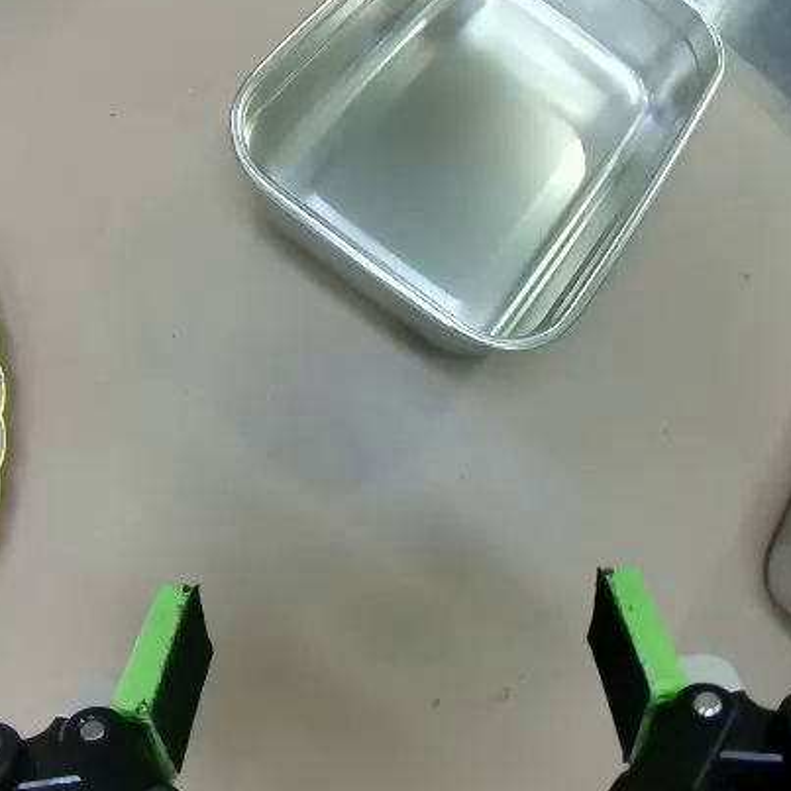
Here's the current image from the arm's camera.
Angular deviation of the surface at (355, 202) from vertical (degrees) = 89
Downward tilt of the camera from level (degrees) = 78
